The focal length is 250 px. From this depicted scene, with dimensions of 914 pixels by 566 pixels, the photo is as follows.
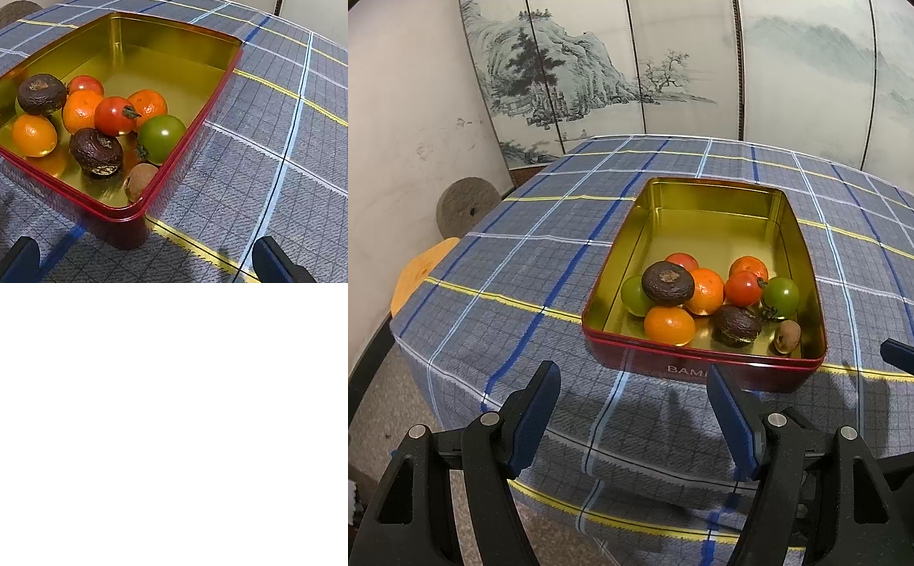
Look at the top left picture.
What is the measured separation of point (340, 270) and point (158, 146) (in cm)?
16.6

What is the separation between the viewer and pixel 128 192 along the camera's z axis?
6.22 inches

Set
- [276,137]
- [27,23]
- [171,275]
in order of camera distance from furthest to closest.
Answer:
[27,23] > [276,137] > [171,275]

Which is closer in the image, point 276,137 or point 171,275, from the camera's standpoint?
point 171,275

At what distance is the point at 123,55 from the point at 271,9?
760mm

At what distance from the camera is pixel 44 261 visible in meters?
0.133

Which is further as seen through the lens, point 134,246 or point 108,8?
point 108,8

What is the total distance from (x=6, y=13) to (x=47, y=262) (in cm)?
166.5

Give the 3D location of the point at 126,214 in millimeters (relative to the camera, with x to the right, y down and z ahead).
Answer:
(-23, 35, 116)

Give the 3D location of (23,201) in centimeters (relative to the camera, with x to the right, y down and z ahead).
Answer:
(-11.2, 4.3, 16.1)

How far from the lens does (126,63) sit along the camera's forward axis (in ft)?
0.971

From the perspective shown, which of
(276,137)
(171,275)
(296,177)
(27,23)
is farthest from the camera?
(27,23)

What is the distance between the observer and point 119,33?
0.315 metres

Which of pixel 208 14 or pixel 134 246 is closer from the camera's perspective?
pixel 134 246

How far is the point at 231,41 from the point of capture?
10.39 inches

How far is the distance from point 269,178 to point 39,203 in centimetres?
18.0

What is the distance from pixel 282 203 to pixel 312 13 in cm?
83.9

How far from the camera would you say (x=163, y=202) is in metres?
0.154

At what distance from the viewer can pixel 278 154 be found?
0.704 ft

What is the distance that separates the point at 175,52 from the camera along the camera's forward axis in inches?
12.10

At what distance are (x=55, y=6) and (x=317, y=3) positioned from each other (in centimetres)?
81.0

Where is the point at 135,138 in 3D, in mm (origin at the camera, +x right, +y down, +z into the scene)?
(-32, -2, 208)

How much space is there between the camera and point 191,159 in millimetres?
191
